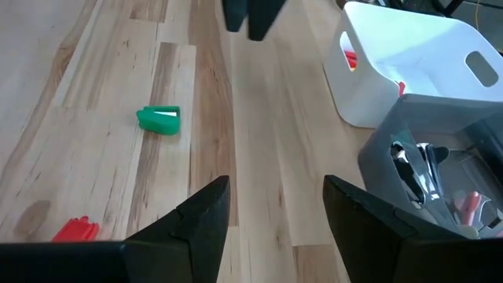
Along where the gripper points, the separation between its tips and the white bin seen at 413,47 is 11.5 in.
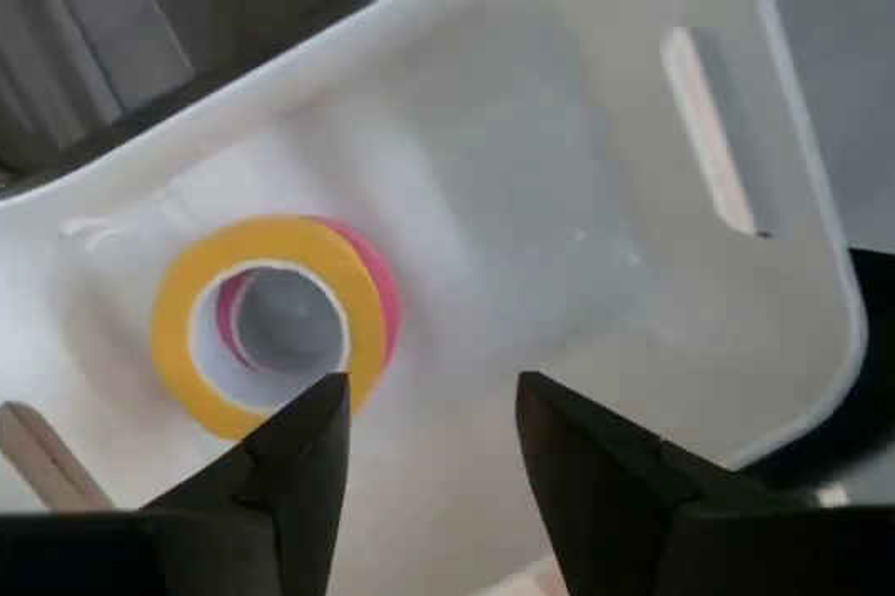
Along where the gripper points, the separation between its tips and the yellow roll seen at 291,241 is 1.5 in.
